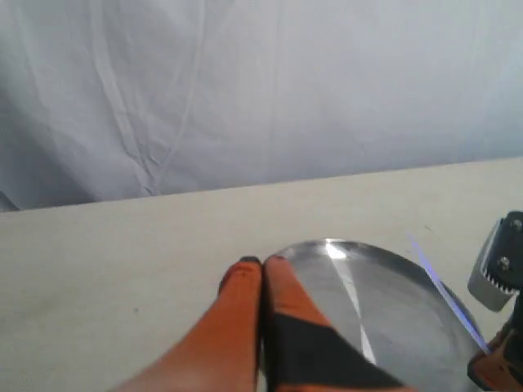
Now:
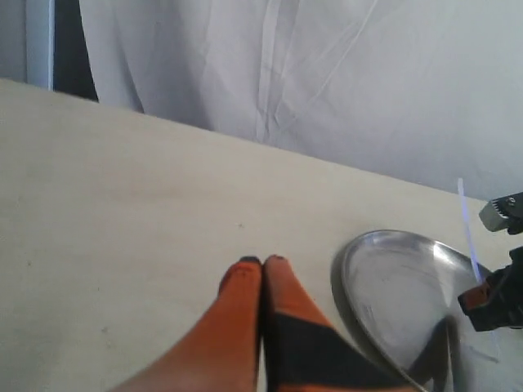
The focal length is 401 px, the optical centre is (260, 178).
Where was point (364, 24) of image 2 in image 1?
[201, 42]
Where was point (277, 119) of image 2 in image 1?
[154, 158]
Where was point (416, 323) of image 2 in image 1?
hidden
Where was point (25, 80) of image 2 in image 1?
out of view
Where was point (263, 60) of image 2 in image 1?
[114, 107]
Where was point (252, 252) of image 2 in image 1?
[154, 335]
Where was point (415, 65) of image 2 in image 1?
[265, 65]
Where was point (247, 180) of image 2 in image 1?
[132, 248]
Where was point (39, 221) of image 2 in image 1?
out of view
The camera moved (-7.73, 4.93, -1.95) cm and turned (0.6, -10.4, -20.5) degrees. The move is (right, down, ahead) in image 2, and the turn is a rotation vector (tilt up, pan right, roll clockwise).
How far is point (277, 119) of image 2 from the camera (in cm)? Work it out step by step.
In image 1: (154, 158)
Lens distortion: small
Without the rotation = (154, 158) rotated by (-0.6, 10.4, 20.5) degrees = (240, 140)
Shift in x = 240 − 277 = -37 px
Pixels from centre = 240 − 260 = -20 px
Depth = (focal length × move right − pixels from centre × move ahead) / shift = (401 × (-7.73) − (-20) × (-1.95)) / (-37) = (-3099.73 − 39) / (-37) = -3138.73 / (-37) = 84.8 cm
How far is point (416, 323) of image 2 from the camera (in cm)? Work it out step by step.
In image 1: hidden, so can't triangulate
Depth by eye ≈ 44.9 cm
